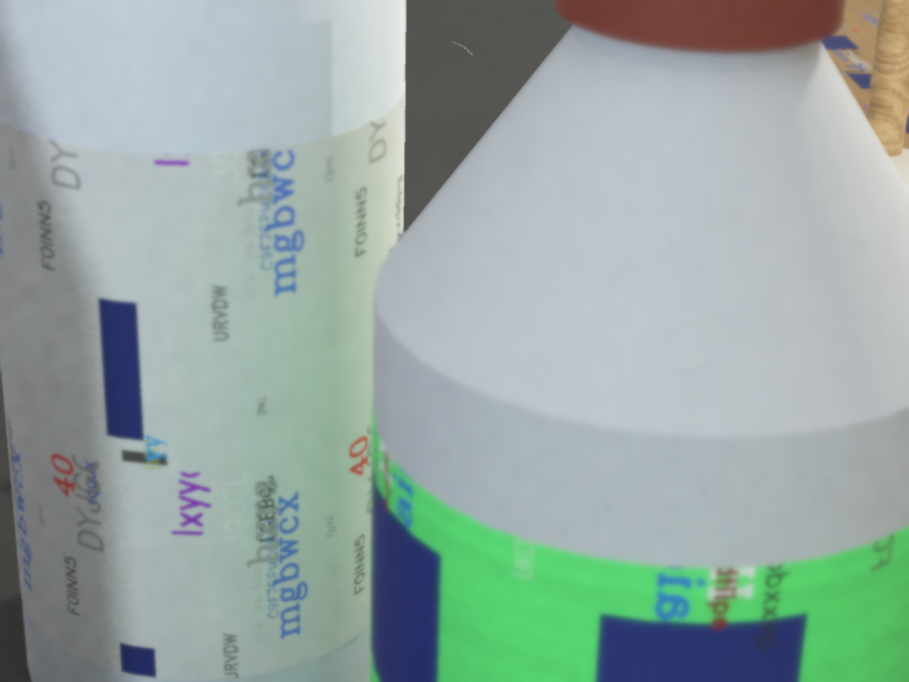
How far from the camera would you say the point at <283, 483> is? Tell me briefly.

I'd estimate 11.1in.

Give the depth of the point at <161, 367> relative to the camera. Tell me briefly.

Its depth is about 10.6in.

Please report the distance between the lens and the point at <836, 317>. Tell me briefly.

Around 7.3in.

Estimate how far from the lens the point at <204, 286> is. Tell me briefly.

10.4in or so.

